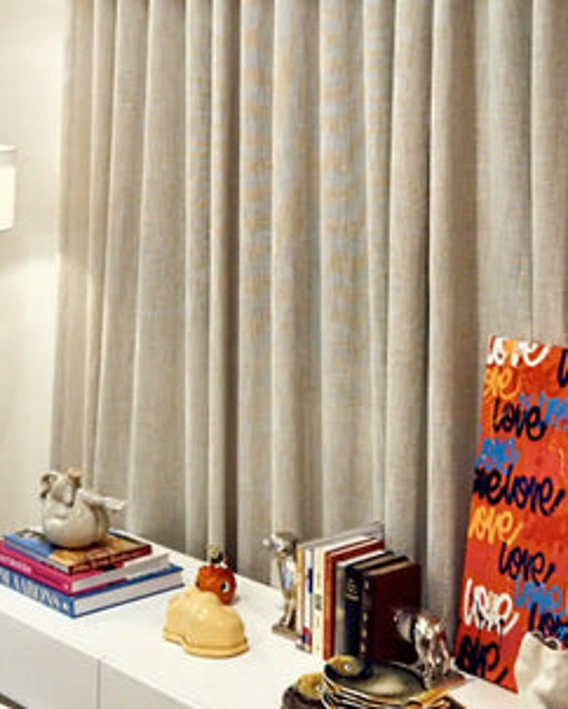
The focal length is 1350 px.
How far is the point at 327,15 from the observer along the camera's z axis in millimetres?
2452

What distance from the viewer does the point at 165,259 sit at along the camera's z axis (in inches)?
113

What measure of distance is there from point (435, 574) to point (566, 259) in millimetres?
585

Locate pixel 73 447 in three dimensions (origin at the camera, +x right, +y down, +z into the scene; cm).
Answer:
(-49, 22, 317)

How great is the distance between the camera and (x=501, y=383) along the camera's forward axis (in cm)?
220

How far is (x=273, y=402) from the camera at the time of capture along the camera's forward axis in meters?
2.60

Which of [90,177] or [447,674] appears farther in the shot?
[90,177]

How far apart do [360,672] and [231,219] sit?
1072 millimetres

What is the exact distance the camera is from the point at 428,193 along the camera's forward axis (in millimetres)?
2324

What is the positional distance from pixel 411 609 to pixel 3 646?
780 mm

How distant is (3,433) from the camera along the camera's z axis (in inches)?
139

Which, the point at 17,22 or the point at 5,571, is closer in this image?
the point at 5,571

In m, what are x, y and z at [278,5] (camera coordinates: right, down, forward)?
(-0.01, -0.65, 2.53)

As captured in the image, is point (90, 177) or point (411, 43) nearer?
point (411, 43)

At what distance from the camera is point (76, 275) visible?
123 inches

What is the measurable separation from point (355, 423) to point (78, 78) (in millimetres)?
1112

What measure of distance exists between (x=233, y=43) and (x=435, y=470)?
0.98 metres

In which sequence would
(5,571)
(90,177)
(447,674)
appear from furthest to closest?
(90,177) > (5,571) > (447,674)

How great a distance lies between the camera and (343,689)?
6.44ft

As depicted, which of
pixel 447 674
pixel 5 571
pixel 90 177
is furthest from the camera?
pixel 90 177

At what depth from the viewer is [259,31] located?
8.58 ft

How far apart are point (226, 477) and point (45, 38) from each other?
1.26 m

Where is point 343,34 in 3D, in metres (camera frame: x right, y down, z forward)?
(0.11, -0.57, 2.45)
